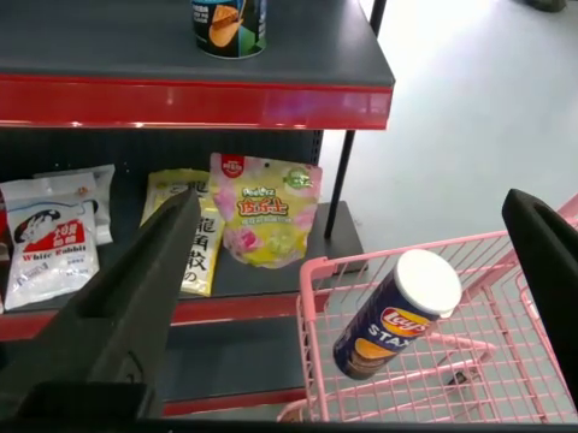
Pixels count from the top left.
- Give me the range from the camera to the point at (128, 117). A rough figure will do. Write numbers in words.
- Thirty-four centimetres
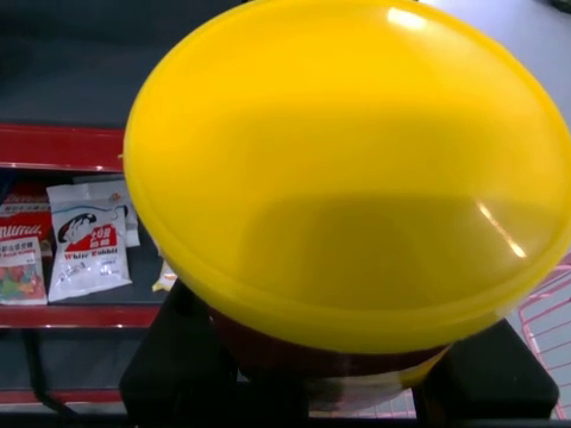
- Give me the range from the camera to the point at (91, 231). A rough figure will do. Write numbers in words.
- Seventy centimetres
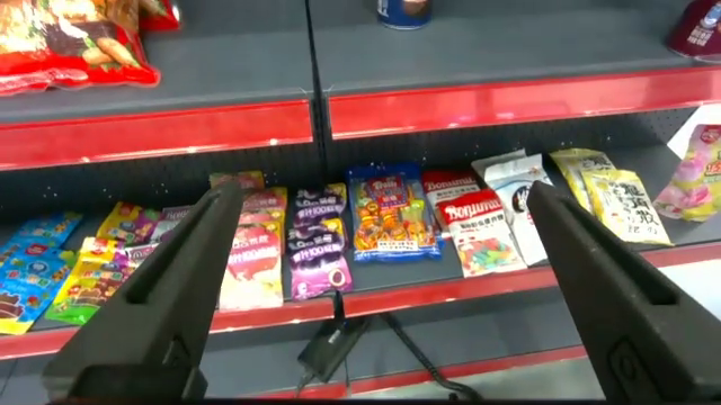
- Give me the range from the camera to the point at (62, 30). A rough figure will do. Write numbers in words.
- Thirty-four centimetres
